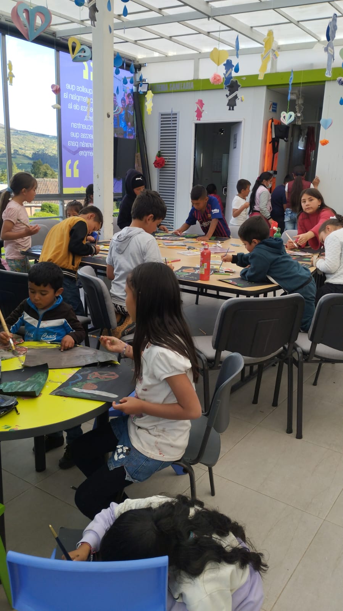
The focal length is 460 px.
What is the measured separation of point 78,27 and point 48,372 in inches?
269

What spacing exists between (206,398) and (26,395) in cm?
149

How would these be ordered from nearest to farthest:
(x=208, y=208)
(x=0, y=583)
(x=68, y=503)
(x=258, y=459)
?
1. (x=0, y=583)
2. (x=68, y=503)
3. (x=258, y=459)
4. (x=208, y=208)

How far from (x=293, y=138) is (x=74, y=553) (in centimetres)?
890

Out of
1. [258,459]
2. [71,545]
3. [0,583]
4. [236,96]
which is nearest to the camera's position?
[71,545]

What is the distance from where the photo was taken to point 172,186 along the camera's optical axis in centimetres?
923

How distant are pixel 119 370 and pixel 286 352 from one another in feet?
4.47

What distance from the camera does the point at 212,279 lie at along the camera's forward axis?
319 cm

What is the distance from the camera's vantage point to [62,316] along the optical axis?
223 cm

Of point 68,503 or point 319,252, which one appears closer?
point 68,503

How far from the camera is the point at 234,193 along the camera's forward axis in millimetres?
8570

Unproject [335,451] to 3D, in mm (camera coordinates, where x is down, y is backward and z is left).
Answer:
(818, -2576, -926)

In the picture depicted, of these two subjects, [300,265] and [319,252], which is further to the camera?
[319,252]

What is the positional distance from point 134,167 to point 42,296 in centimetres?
765

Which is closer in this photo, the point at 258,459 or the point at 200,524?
the point at 200,524

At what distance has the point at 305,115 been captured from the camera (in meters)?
9.50

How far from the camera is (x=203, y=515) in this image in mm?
1119

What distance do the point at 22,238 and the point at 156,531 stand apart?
3.48 metres

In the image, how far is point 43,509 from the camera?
2025mm

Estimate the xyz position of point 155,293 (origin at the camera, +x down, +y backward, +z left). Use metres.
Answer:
(-0.04, -1.53, 0.05)

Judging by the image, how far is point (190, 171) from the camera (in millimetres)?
8930

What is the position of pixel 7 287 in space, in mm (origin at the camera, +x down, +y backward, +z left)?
(-108, -2805, 1005)

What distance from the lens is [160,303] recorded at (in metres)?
1.55
